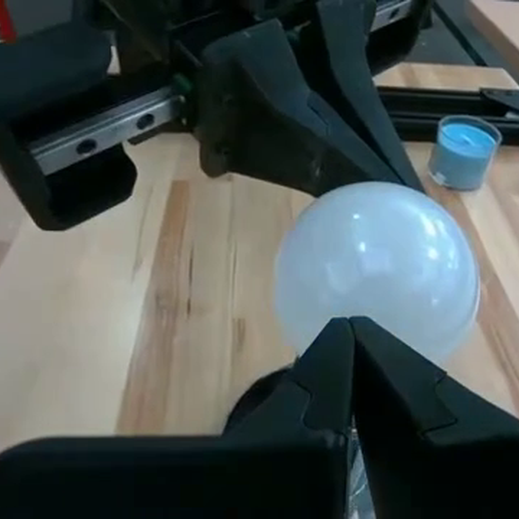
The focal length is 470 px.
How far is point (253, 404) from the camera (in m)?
0.23
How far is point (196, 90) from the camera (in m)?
0.15
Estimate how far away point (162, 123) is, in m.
0.15
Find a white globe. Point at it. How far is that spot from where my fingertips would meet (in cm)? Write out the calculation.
Where the fingertips would meet: at (361, 336), depth ≈ 10.9 cm
White globe: at (374, 258), depth ≈ 12.3 cm
Forward = object depth − fingertip depth = 12.3 − 10.9 = 1.4 cm
Right of the fingertips ≈ 0.5 cm
Down from the fingertips ≈ -1.8 cm
Distance = √(forward² + right² + down²) = √(1.4² + 0.5² + (-1.8)²) = 2.3 cm
